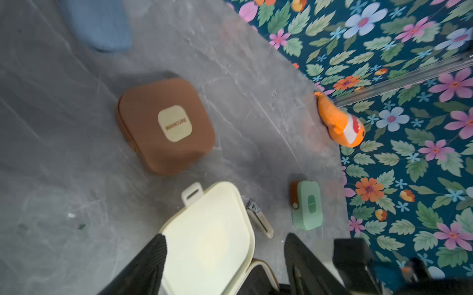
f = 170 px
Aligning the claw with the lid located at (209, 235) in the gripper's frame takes 2 cm left and 7 cm down.
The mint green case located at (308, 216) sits 36 cm from the gripper's fingertips.
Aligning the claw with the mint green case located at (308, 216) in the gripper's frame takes 19 cm right and 22 cm down.
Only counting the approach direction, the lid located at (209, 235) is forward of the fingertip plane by 5 cm.
